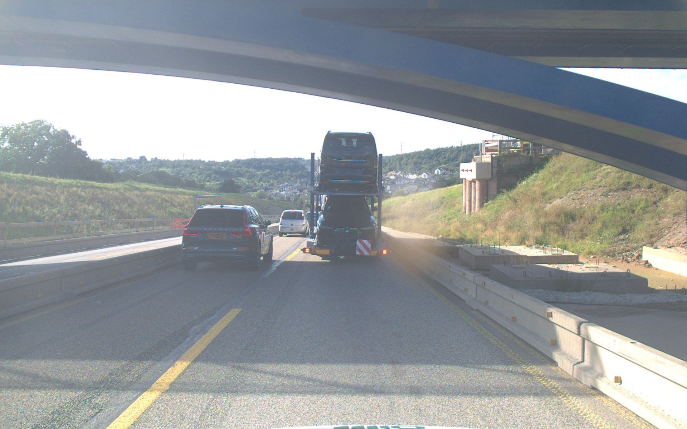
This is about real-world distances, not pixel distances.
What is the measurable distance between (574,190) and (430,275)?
21.3m

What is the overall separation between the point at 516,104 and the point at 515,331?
31.7 feet

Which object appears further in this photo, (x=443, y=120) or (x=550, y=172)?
(x=550, y=172)

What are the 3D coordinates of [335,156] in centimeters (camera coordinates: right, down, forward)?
(-41, -154, 1723)

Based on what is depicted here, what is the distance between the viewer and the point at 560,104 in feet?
46.9

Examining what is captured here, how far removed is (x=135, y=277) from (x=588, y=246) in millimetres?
19170

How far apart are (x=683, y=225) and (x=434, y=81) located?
15.4 meters

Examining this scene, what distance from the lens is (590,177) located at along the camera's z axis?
3239 centimetres

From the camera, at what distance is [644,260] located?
21.9 meters

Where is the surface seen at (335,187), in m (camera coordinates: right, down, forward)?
(-0.45, -0.72, 18.87)

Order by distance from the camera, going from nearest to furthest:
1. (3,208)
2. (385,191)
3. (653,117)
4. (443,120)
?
(653,117) < (385,191) < (443,120) < (3,208)

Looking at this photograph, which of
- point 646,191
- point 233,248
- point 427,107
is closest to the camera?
point 233,248

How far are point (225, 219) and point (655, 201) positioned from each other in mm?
23111

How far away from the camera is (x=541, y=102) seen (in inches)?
578

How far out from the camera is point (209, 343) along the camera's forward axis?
666 cm

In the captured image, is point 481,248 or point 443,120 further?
point 481,248

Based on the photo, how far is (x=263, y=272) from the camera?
14.0 m

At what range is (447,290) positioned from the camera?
11.3 m

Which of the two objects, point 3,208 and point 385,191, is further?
point 3,208

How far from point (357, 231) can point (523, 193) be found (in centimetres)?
2379

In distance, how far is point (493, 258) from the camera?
21.6 m

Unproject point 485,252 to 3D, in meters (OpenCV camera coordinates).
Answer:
(5.18, 1.51, 22.04)

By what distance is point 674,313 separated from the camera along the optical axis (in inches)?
350
